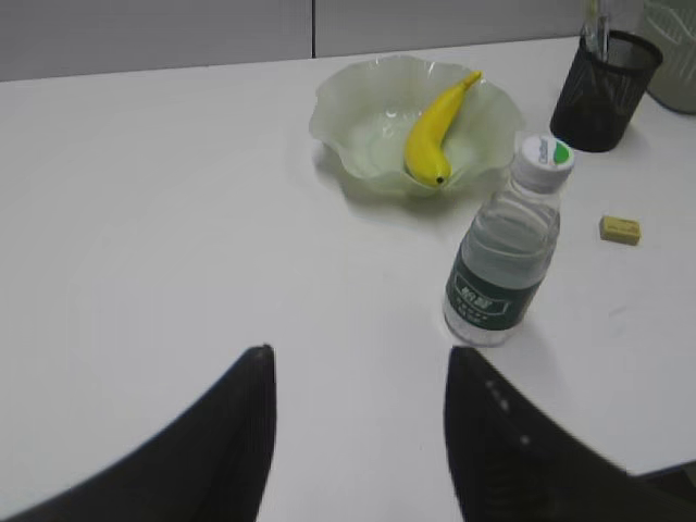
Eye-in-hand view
the yellow eraser depth along approach from the gripper tips:
36.7 cm
forward TCP travel left to the bottle:
21.5 cm
the bottle side-to-side offset from the gripper axis:
Right: 9.6 cm
the yellow eraser offset from gripper (L/R):
Right: 23.9 cm
